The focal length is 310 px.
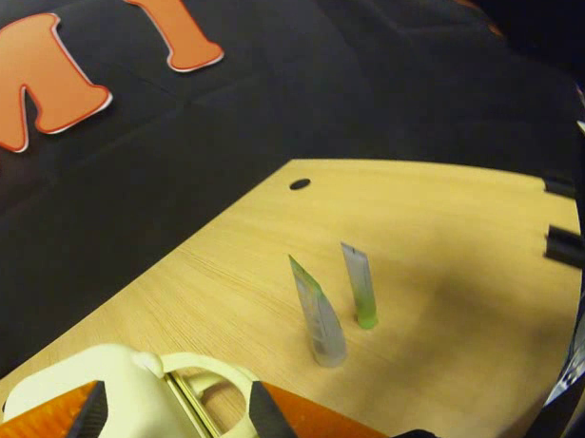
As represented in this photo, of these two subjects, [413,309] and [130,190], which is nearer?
[413,309]

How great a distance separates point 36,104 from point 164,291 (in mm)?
503

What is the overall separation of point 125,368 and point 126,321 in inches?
11.38

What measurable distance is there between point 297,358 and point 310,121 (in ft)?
2.014

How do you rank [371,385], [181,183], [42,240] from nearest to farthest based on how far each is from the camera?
[371,385]
[42,240]
[181,183]

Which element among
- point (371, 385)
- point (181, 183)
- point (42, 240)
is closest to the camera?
point (371, 385)

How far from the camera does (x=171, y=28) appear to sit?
1.807 ft

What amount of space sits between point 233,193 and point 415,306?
20.36 inches

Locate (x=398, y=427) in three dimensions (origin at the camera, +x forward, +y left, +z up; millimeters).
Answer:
(248, -146, -236)

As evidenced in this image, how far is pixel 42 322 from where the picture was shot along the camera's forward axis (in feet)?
1.445

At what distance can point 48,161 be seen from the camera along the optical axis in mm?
420

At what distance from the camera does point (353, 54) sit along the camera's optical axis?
27.29 inches

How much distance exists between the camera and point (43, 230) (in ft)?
1.406

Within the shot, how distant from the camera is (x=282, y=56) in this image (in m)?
0.668

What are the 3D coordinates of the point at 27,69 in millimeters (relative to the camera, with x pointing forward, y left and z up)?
(344, 436, 355)

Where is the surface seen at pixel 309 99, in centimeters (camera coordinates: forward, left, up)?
(72.0, -6.7, 33.6)

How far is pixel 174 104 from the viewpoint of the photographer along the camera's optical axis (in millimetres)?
601

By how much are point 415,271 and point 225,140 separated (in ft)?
1.715

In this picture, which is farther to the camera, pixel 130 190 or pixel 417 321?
pixel 130 190

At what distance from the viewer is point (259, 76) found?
2.359 ft

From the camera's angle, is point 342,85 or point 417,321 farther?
point 342,85

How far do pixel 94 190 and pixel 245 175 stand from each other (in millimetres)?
373

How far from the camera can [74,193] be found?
0.467 metres
